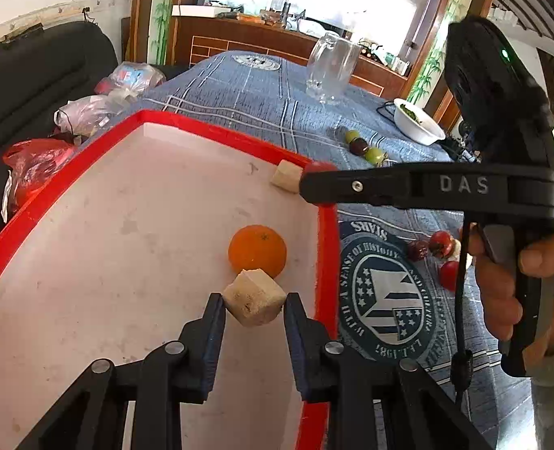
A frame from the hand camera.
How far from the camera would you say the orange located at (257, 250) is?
14.1 cm
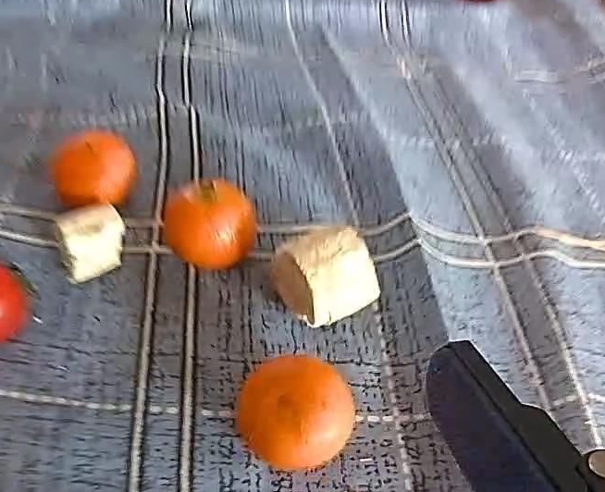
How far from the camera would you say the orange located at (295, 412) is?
15.6 cm
